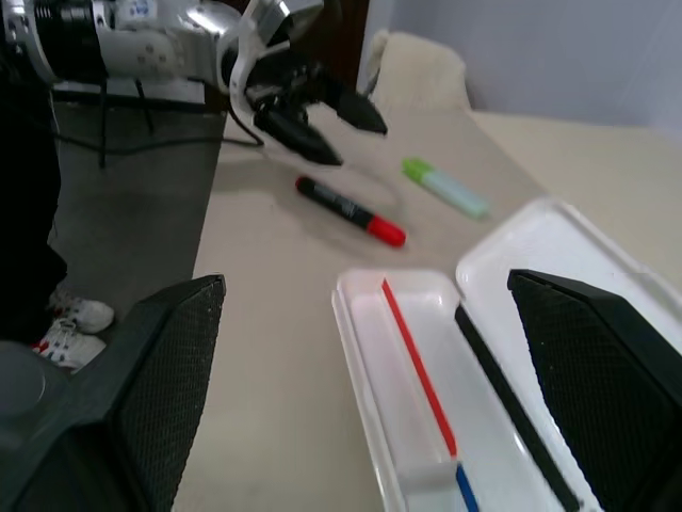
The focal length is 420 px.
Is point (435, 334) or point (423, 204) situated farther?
point (423, 204)

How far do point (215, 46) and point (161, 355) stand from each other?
32.2cm

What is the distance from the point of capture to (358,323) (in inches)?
12.14

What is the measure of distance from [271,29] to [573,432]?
0.316 metres

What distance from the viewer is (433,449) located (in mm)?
237

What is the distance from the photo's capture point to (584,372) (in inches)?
2.92

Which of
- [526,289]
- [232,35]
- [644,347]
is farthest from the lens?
[232,35]

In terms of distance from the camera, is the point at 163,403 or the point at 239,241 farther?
the point at 239,241

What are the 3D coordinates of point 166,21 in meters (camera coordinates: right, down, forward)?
(-0.131, -0.180, 0.323)

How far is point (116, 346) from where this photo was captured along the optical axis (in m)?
0.064

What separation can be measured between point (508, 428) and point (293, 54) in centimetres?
31.9

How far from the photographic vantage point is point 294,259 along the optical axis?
363 millimetres

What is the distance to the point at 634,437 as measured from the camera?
0.062m

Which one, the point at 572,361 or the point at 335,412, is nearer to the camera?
the point at 572,361

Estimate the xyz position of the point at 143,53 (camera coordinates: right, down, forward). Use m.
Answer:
(-0.154, -0.161, 0.334)

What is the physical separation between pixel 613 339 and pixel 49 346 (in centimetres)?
113.3

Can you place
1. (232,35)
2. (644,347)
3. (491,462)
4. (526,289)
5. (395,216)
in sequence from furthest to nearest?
(395,216) → (232,35) → (491,462) → (526,289) → (644,347)

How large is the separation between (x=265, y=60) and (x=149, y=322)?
313 millimetres

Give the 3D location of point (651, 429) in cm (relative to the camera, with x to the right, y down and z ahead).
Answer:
(4.5, 2.5, 5.9)

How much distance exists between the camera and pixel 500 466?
23.4 cm

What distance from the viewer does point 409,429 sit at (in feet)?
0.803

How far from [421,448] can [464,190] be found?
0.339 metres

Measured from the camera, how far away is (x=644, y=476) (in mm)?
61
